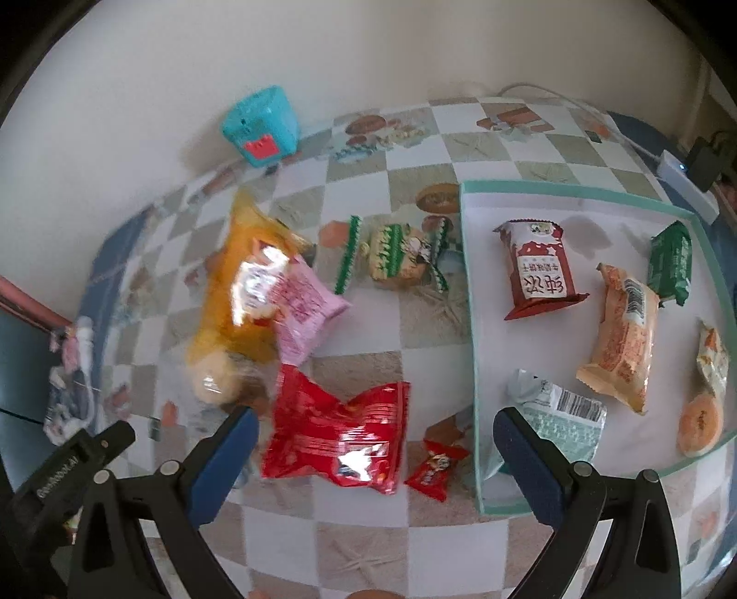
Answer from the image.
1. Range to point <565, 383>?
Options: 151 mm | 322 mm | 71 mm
151 mm
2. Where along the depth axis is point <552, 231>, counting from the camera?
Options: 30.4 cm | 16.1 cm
16.1 cm
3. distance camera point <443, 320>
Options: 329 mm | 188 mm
188 mm
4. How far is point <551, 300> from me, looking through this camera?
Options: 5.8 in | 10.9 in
5.8 in
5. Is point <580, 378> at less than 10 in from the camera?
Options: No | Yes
Yes
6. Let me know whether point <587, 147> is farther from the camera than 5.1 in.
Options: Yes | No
Yes
